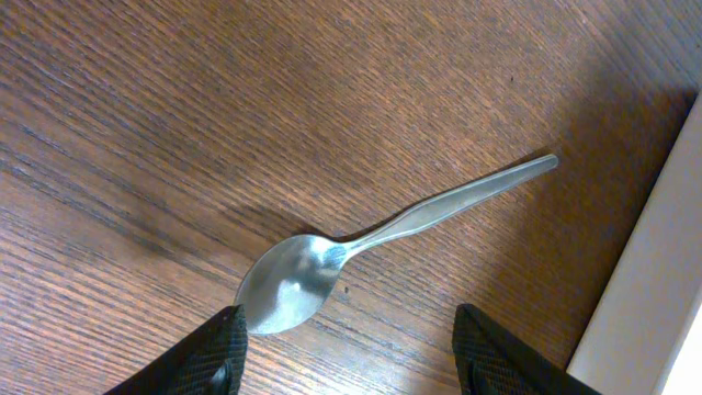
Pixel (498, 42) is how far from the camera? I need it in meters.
Somewhere near 0.142 m.
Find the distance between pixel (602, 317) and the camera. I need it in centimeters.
Around 15.5 cm.
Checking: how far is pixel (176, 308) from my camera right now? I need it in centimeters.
About 11.3 cm from the camera.
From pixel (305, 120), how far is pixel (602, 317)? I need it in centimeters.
Roughly 15.2 cm.
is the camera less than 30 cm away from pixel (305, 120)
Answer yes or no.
Yes
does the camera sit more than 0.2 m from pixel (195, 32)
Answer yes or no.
No
